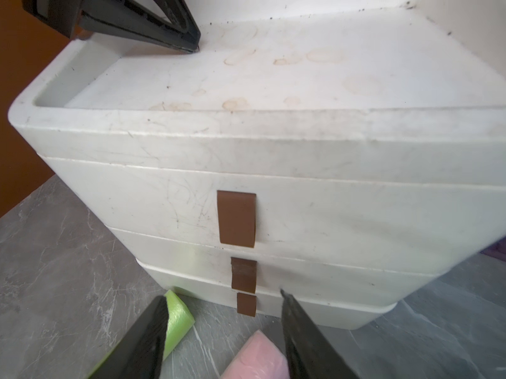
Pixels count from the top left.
[INFO] forward fingertip travel left to the outer green roll at [182, 321] (centimetres): 8.5
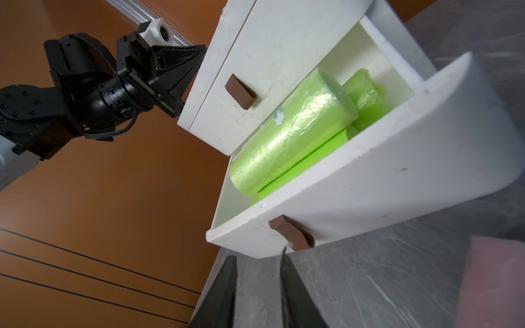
[INFO] forward fingertip travel left to the bottom drawer at [442, 153] (centimetres): 1.7
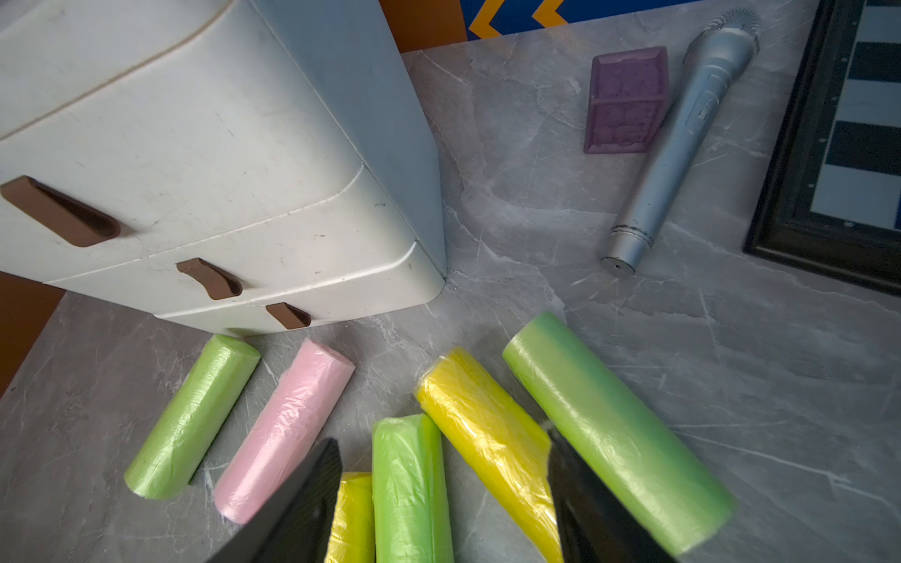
[INFO] forward fingertip travel left to the outer green roll at [408, 460] (centimetres): 7.4
